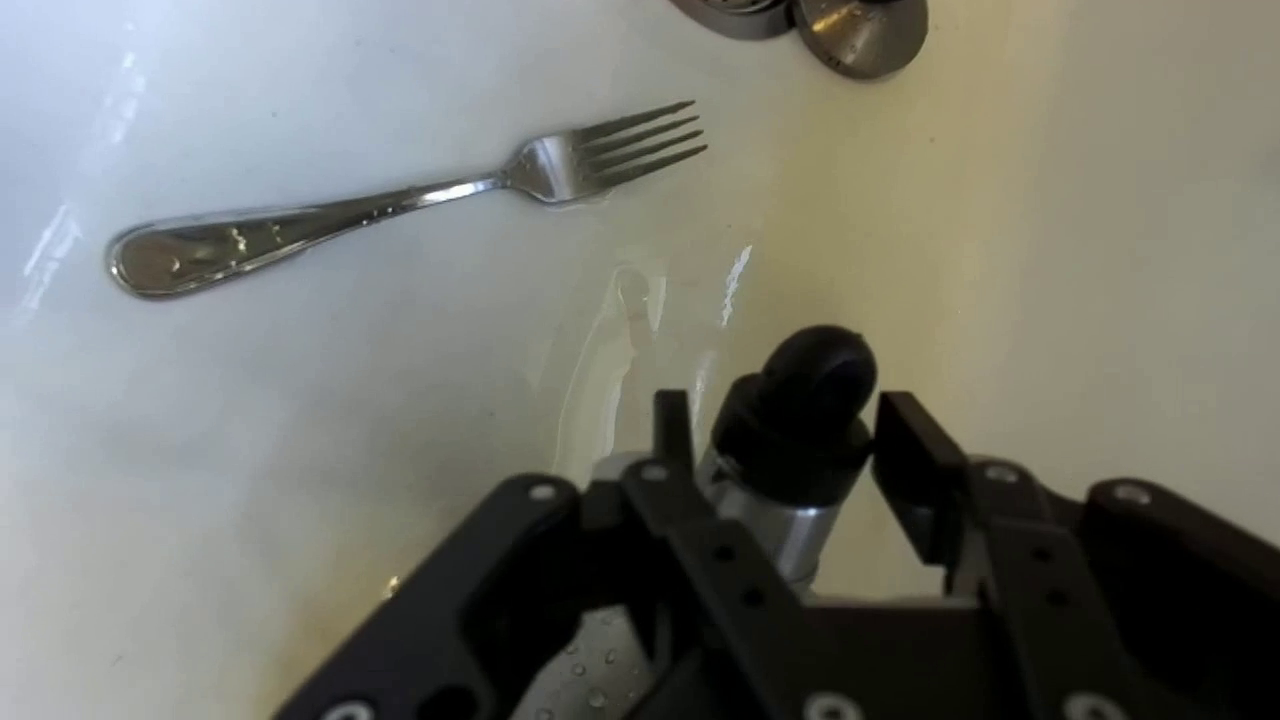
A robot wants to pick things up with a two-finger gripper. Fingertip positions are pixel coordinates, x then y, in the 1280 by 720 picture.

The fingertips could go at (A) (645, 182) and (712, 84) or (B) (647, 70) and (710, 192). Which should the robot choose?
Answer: B

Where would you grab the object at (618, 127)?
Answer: [[618, 65], [668, 225]]

